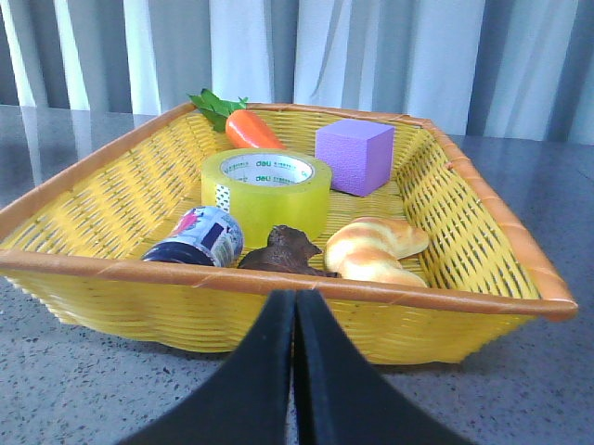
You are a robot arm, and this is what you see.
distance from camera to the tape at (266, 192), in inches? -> ~13.3 in
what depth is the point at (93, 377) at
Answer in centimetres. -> ~25.0 cm
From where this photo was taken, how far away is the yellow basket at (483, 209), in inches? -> ~12.1 in
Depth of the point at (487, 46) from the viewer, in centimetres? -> ~68.8 cm
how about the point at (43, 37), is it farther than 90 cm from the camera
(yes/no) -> no
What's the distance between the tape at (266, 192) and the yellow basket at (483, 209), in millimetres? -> ~150 mm
